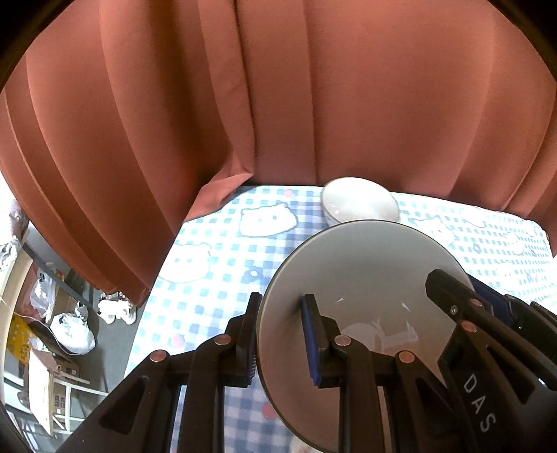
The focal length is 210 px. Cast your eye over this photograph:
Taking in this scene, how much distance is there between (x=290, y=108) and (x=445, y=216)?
15.66 inches

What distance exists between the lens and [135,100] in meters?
0.237

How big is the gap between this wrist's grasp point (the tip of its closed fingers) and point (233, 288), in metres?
0.186

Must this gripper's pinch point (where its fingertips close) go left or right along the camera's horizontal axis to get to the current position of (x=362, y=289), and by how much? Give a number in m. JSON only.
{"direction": "right", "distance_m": 0.053}

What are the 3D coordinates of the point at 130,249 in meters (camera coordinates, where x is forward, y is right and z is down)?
(0.530, -0.455, 0.018)

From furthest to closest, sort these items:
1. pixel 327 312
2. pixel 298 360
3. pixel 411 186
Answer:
pixel 411 186
pixel 327 312
pixel 298 360

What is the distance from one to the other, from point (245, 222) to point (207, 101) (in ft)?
0.833

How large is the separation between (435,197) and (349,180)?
0.269m

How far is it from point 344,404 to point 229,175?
415 mm

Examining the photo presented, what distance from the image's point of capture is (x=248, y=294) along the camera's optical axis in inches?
11.58

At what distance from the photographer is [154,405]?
0.041 meters

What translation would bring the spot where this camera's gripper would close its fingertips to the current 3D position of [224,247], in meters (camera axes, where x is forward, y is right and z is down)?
(0.217, -0.094, -0.027)

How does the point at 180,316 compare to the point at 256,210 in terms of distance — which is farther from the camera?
the point at 256,210

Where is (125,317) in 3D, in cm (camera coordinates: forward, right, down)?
(92.6, -88.2, 41.8)

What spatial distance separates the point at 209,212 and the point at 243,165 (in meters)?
0.113

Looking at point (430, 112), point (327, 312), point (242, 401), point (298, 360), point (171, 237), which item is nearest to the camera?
point (298, 360)

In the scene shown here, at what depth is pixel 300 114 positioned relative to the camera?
300 mm

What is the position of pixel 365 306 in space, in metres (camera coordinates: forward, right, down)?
(0.135, 0.058, 0.043)

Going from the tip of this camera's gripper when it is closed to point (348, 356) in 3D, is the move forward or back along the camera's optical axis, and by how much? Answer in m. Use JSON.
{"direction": "back", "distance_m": 0.063}

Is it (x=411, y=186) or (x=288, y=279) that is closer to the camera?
(x=288, y=279)

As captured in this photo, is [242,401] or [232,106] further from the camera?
[232,106]

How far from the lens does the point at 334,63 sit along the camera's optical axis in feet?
0.753

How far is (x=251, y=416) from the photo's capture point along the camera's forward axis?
7.43 inches

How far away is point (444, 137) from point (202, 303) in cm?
52.3

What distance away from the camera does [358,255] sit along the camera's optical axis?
120 millimetres

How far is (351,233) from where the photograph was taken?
116mm

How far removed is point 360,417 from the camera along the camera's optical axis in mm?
41
